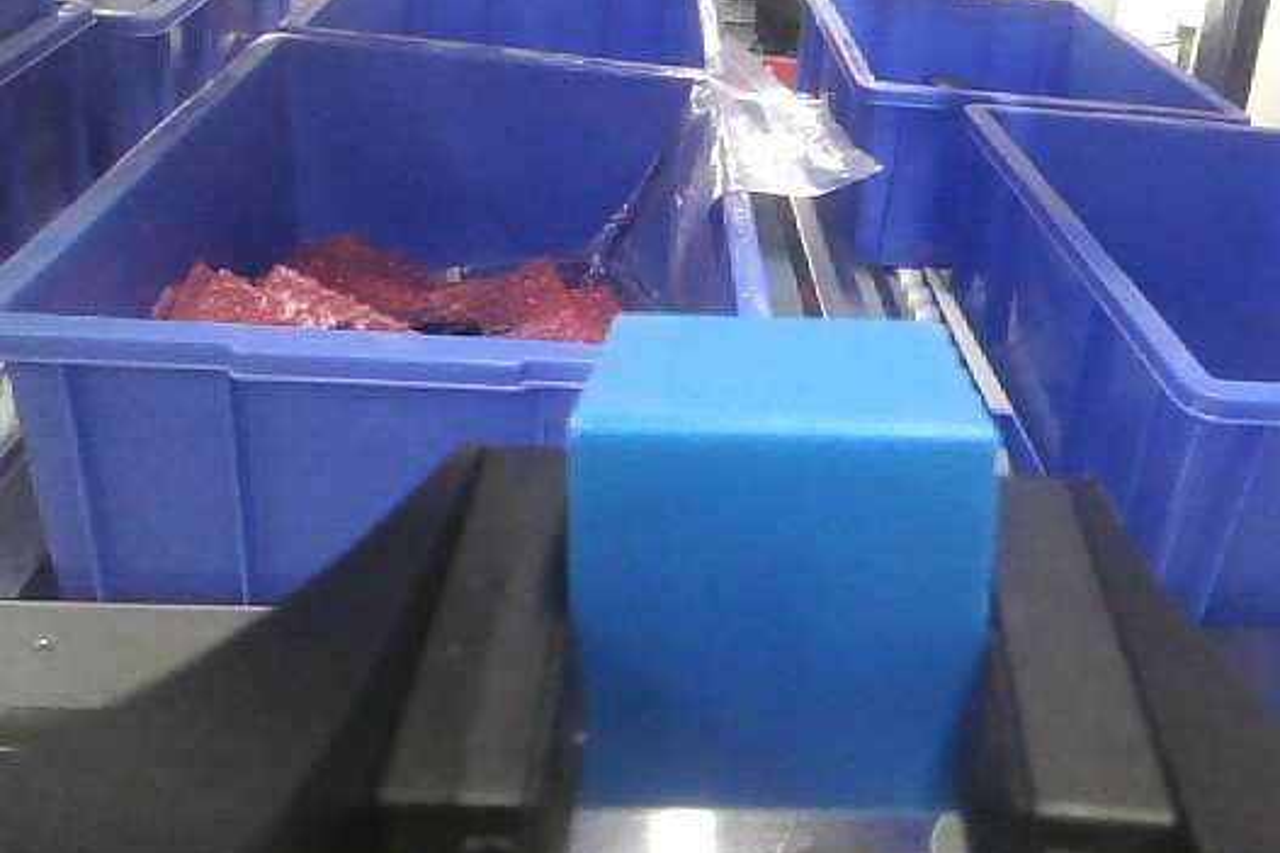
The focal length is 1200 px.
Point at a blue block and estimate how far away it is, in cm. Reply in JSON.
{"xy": [783, 535], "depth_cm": 9.2}
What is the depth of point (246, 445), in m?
0.543
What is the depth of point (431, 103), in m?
0.937
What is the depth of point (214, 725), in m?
0.072
